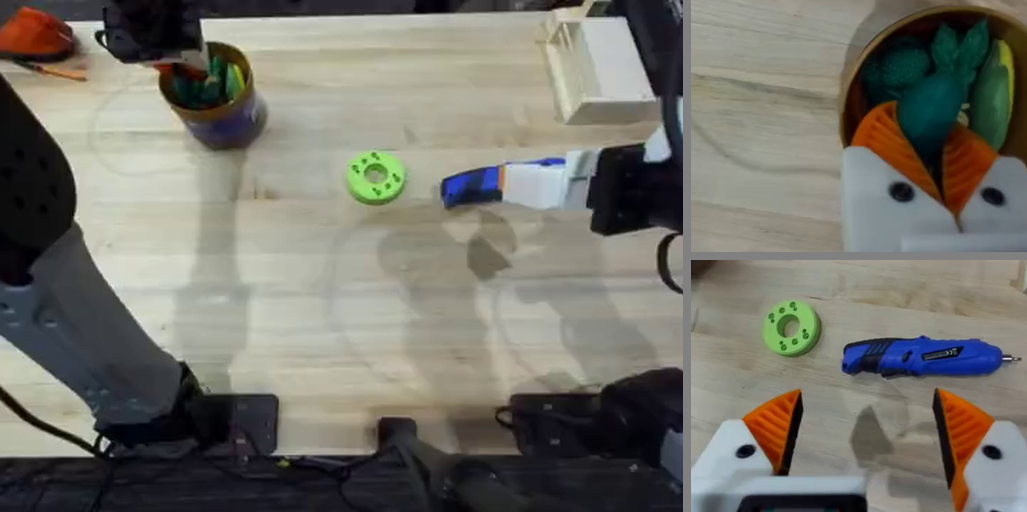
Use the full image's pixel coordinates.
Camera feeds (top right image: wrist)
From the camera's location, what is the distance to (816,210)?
31.8cm

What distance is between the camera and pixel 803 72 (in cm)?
29.6

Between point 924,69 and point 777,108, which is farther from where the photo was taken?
point 777,108

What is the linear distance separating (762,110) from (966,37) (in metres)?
0.187

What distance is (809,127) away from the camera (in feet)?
0.999

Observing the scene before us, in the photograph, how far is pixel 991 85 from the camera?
22.3cm

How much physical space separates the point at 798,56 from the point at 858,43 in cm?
5.6

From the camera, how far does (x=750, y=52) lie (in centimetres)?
29.1

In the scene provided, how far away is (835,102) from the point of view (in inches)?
11.87

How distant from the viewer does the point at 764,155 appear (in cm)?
30.7

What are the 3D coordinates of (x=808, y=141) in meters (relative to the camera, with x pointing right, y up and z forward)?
(-0.049, -0.015, 0.306)

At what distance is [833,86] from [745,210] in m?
0.153

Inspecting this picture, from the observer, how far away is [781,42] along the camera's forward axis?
0.954ft

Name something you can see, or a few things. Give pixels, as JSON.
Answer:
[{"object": "dark green vegetable", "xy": [928, 107]}]

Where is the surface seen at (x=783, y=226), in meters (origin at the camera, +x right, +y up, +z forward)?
(-0.077, -0.102, 0.320)

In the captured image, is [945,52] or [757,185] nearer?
[945,52]

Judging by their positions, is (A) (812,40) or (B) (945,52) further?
(A) (812,40)

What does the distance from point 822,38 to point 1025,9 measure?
0.594 feet
